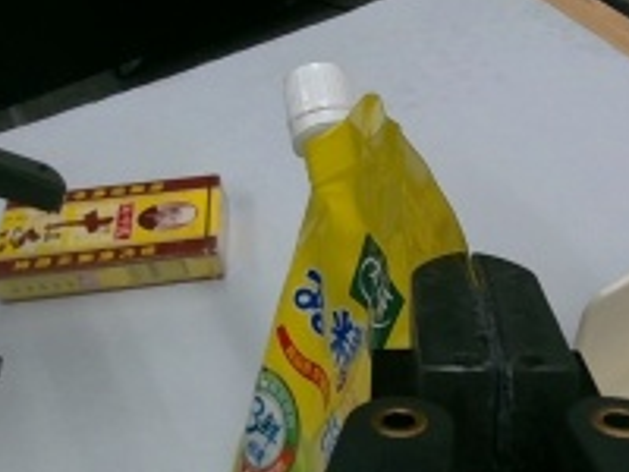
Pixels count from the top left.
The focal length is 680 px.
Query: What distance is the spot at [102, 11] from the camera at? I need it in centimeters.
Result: Close to 140.4 cm.
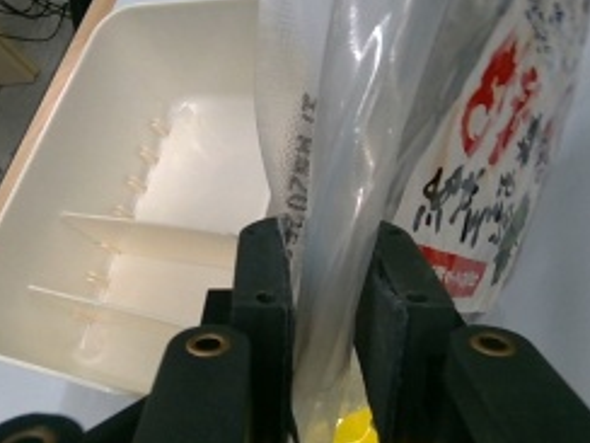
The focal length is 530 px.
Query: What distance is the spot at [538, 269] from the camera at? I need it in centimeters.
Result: Close to 27.6 cm.
